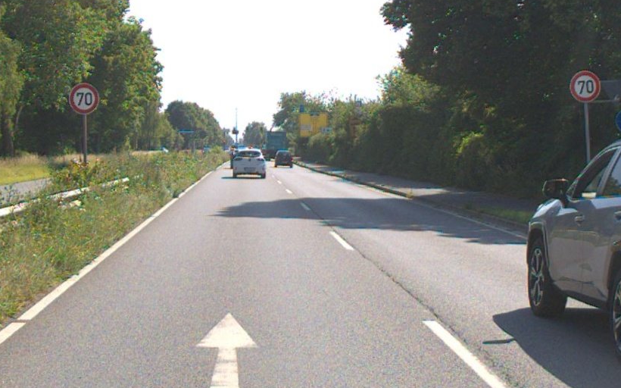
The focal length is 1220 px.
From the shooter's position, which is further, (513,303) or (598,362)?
(513,303)

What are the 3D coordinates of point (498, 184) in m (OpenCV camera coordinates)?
(6.27, -0.32, 41.03)

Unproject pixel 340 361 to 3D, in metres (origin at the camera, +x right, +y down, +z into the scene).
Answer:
(0.22, 1.17, 9.10)

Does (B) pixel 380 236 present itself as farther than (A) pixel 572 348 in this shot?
Yes

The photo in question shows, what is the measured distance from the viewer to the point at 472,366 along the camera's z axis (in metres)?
8.81

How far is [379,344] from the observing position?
9722 mm

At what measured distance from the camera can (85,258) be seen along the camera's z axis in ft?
48.0

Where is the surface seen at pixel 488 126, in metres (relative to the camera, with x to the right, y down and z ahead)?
(6.95, -2.50, 47.81)

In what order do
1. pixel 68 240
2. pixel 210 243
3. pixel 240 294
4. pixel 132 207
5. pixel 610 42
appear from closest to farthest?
pixel 240 294 → pixel 68 240 → pixel 210 243 → pixel 132 207 → pixel 610 42

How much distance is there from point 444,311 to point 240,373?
3735mm

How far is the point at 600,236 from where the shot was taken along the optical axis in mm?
9753

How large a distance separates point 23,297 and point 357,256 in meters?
7.04

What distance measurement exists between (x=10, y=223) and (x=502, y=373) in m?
8.40

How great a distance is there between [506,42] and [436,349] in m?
30.3

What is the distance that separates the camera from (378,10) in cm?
4154

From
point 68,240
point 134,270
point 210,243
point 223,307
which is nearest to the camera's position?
point 223,307

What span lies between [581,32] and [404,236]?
18307mm

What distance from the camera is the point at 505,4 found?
133 ft

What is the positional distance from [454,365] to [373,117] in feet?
227

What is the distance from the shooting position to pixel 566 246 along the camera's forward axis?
11.2 meters

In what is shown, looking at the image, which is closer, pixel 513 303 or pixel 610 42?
pixel 513 303

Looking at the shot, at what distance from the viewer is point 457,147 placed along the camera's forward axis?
49437 mm

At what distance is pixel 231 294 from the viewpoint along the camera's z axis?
13.2m
